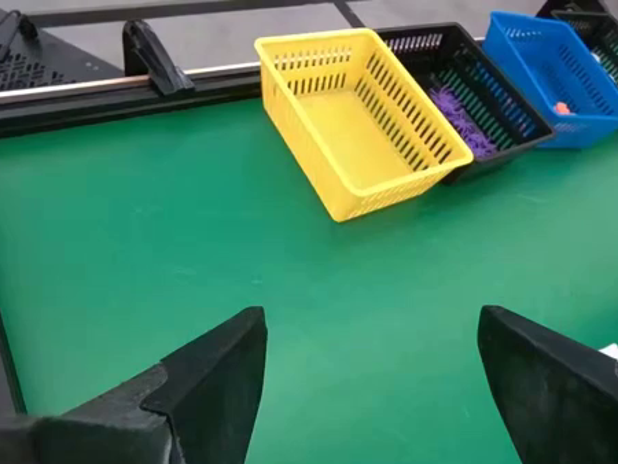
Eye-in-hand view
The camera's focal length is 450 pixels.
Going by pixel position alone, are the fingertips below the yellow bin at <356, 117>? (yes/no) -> yes
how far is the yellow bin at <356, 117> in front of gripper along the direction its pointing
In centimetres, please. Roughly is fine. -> 30
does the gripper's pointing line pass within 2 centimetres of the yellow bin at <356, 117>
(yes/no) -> no
